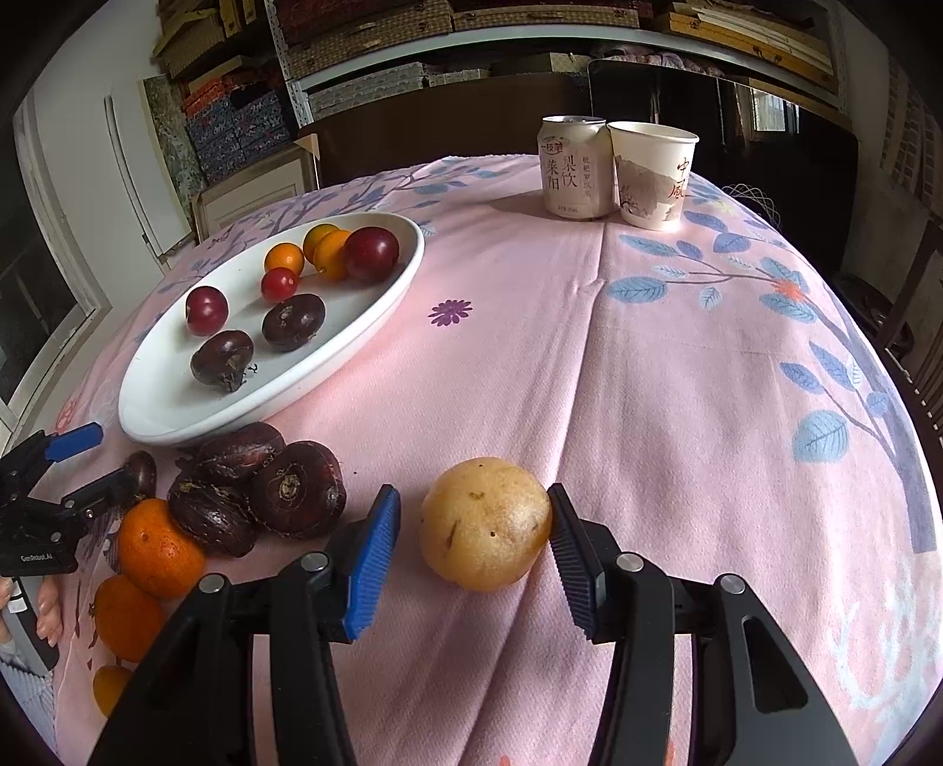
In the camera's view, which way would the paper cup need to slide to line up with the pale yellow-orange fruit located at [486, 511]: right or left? left
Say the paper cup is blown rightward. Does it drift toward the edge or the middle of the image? the edge
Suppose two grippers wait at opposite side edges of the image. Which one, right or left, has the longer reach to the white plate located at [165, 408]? right
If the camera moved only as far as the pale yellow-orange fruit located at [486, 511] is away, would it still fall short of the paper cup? yes
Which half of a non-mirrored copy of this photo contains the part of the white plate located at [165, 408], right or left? left
